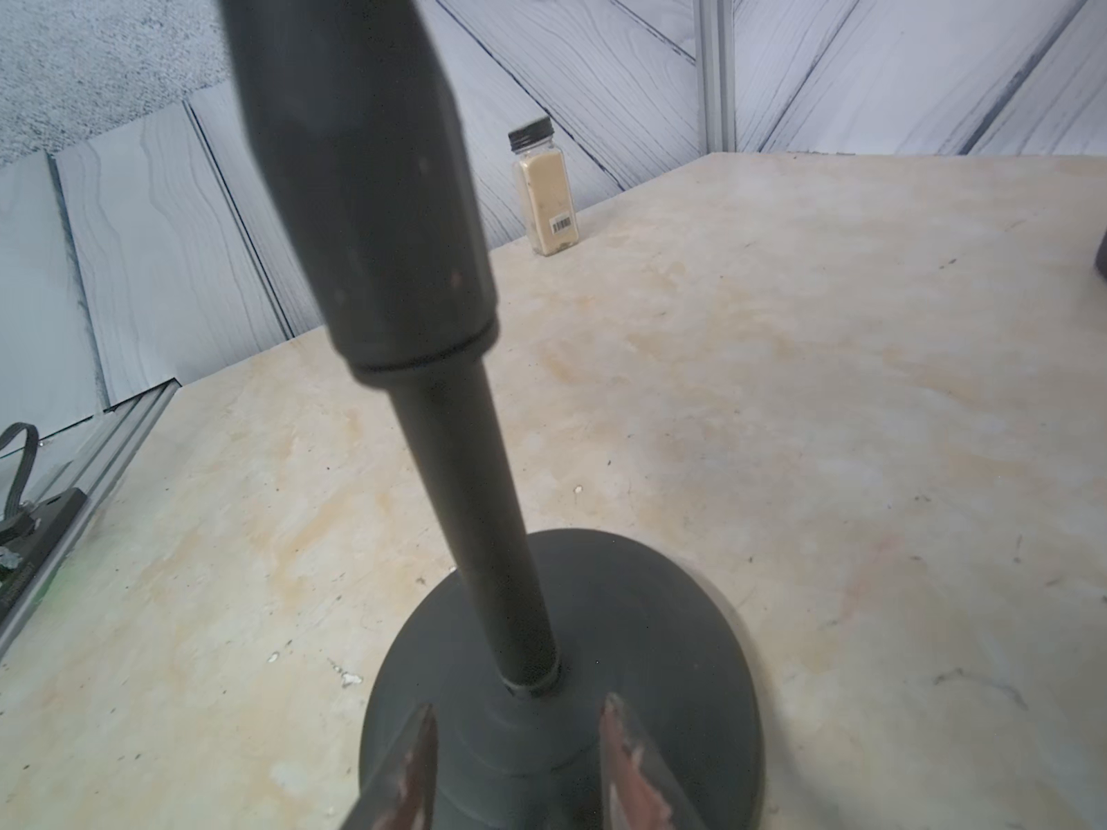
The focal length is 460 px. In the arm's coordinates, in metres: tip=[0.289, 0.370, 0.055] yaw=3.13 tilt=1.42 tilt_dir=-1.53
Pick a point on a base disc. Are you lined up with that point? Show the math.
Base disc: pixel (646, 641)
Going straight down, the gripper lands at: (561, 779)
Error right in the image ≈ 0.027 m
Error up in the image ≈ 0.031 m
Image right, in the arm's axes = (cos(yaw), sin(yaw)) = (cos(3.13), sin(3.13)) = (-1.000, 0.012)
Image up, in the arm's axes = (-sin(yaw), cos(yaw)) = (-0.012, -1.000)
Move = error right × image right + error up × image up = 0.027 × (-1.000, 0.012) + 0.031 × (-0.012, -1.000) = (-0.027, -0.031) m
Goal = tip + move = (0.289, 0.370) + (-0.027, -0.031) = (0.262, 0.339) m
Length of the move = √((-0.027)² + (-0.031)²) = 0.041 m
Lined up (within 0.02 m)? 0.041 ≥ 0.02, so no
